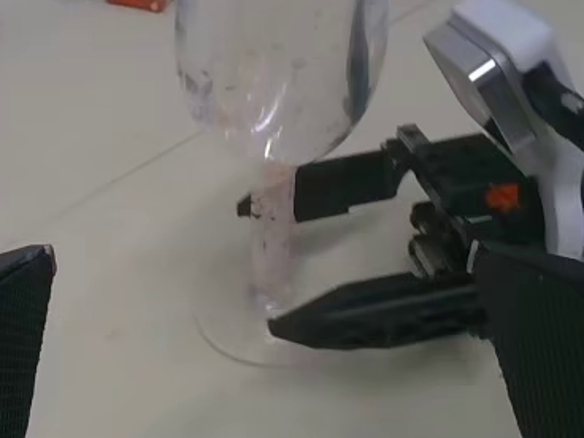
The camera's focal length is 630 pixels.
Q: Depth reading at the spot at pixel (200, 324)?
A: About 10.6 inches.
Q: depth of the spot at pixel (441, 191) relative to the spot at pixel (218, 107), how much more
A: About 2.1 inches.
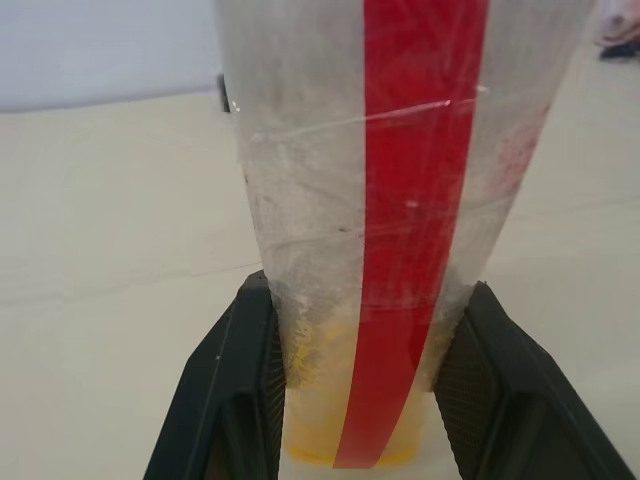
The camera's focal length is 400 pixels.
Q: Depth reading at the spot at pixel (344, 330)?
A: About 2.7 inches.
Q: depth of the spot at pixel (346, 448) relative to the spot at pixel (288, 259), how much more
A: About 1.0 inches.
